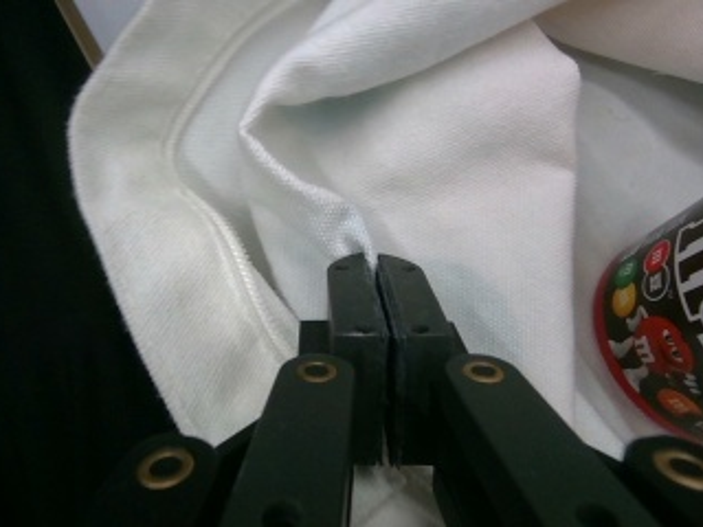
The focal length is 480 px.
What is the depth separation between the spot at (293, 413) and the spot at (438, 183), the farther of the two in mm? roughly 56 millimetres
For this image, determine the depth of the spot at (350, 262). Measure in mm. roughly 106 millimetres
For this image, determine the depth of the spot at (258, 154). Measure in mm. roughly 120 millimetres
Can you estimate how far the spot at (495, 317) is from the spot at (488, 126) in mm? roughly 46 millimetres
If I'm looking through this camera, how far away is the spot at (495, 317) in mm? roughly 106 millimetres
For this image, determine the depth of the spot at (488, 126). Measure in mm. roughly 115 millimetres
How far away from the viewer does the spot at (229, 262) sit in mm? roughly 118 millimetres
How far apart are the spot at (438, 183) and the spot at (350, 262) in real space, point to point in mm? roughly 32 millimetres
